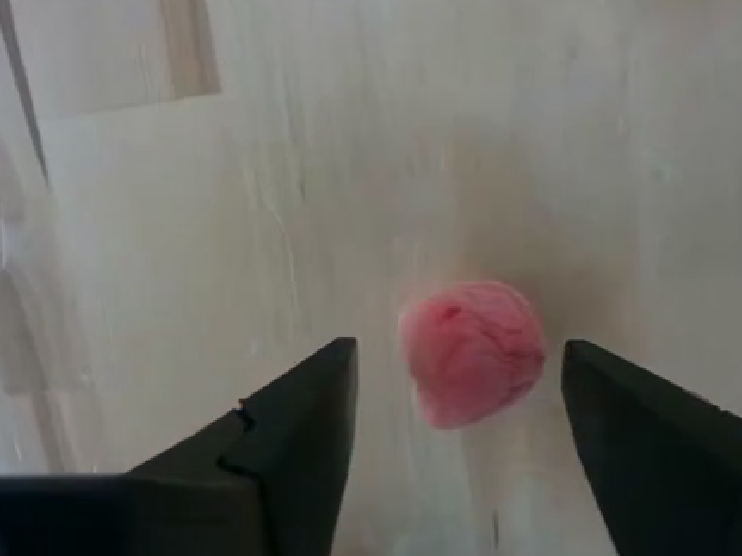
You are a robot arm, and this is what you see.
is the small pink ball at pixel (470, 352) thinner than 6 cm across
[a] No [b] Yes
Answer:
[b]
